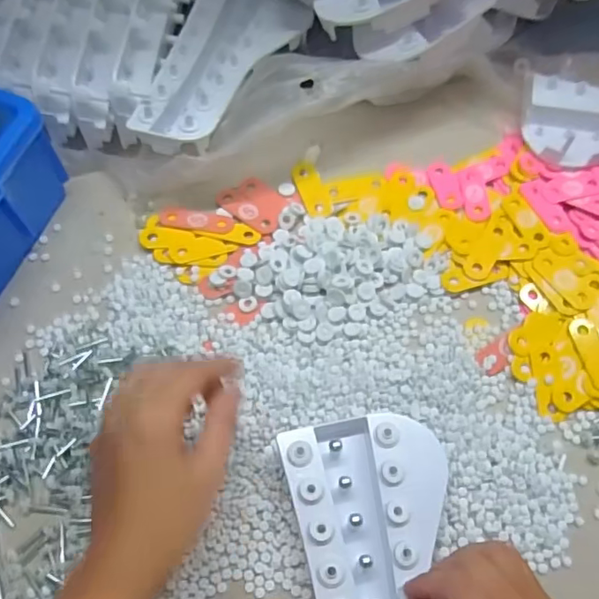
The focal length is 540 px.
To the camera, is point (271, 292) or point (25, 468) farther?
point (271, 292)

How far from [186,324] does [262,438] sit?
4.75 inches

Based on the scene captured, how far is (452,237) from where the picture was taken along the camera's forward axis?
50.4cm

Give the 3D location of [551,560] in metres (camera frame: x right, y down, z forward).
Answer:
(0.183, 0.190, 0.368)

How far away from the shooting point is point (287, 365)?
445 mm

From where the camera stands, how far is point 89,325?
466 mm

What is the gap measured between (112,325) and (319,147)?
0.267 metres

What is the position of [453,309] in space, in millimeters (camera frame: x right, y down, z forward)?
(136, 11, 474)

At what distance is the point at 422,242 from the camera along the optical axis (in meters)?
0.499

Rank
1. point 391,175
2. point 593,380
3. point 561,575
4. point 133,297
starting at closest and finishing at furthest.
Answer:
point 561,575 < point 593,380 < point 133,297 < point 391,175

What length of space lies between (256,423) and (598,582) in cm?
27.6

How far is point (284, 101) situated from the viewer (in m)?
0.479

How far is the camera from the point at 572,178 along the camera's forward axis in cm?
52.4

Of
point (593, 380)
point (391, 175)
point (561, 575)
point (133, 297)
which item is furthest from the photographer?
point (391, 175)

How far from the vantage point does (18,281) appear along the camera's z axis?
492 millimetres

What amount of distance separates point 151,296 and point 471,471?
30.2cm

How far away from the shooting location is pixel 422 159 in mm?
564

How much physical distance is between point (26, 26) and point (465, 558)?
0.565 metres

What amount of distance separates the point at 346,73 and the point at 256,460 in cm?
33.3

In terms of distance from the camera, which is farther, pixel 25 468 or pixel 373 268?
pixel 373 268

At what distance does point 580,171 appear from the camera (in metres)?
0.530

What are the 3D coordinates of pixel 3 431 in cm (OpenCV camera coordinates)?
(-23.1, 10.5, 42.1)

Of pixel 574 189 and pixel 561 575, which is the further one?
pixel 574 189
